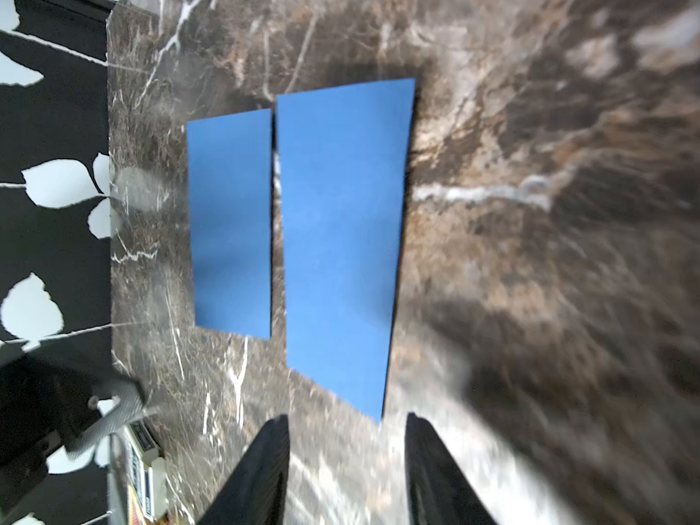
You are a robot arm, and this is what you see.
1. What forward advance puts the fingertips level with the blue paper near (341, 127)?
7.6 centimetres along the approach axis.
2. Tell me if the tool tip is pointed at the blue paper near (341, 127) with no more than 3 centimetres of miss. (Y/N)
N
